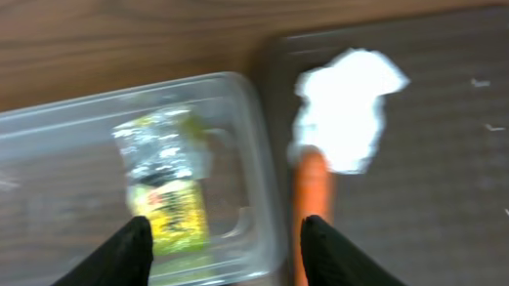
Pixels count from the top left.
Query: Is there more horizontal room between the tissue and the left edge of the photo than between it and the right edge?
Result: yes
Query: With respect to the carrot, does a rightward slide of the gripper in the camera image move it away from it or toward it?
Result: toward it
